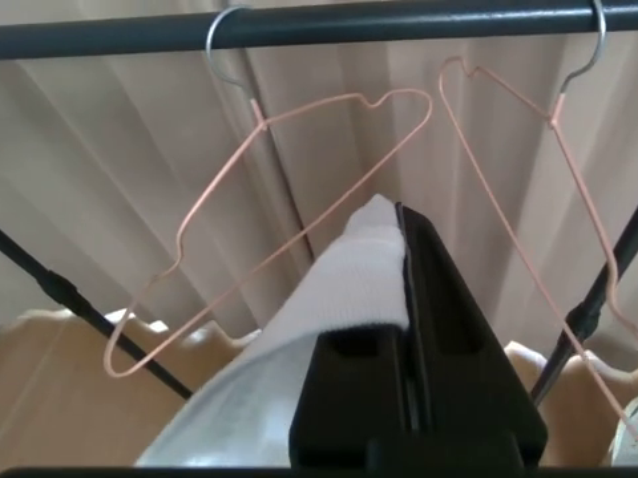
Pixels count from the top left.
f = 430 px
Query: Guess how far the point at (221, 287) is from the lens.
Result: Depth: 1.149 m.
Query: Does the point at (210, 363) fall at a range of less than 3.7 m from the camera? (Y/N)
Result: Y
